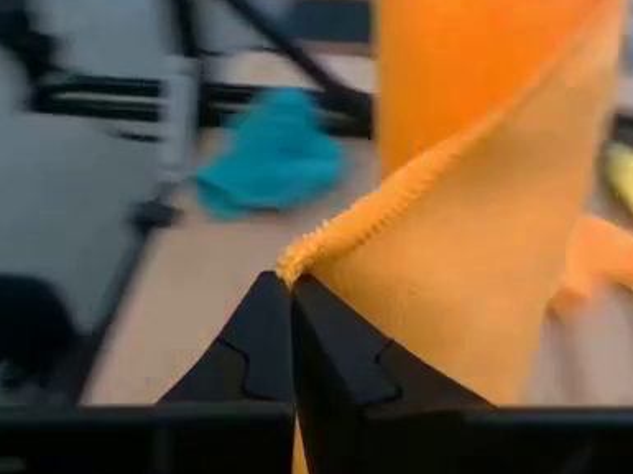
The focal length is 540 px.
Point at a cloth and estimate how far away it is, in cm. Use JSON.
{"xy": [280, 165], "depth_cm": 61.1}
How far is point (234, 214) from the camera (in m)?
0.612
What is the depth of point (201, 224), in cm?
60.6
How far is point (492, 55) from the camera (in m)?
0.146
